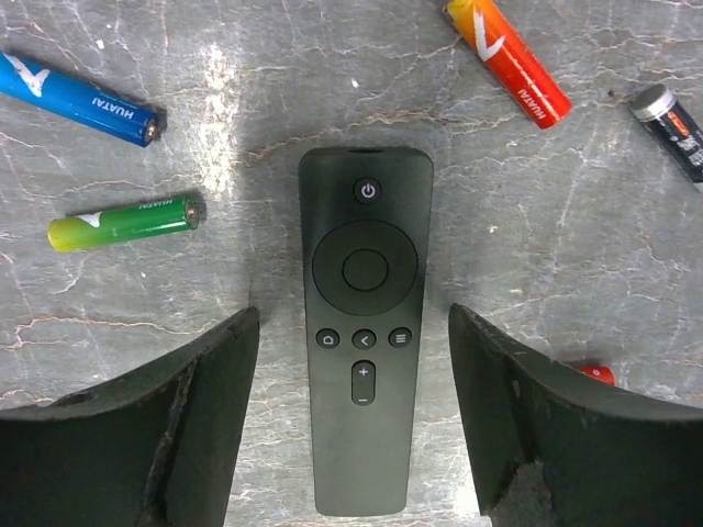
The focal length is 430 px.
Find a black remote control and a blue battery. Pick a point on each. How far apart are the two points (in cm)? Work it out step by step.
Black remote control: at (365, 197), depth ≈ 12.1 cm
Blue battery: at (30, 82), depth ≈ 10.8 cm
Gap across the image ≈ 9.0 cm
Depth gap = 12.1 - 10.8 = 1.3 cm
Total distance = √(gap across the image² + depth gap²) = √(9.0² + 1.3²) = 9.1 cm
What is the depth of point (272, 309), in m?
0.151
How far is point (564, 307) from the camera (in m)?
0.155
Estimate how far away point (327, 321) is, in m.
0.138
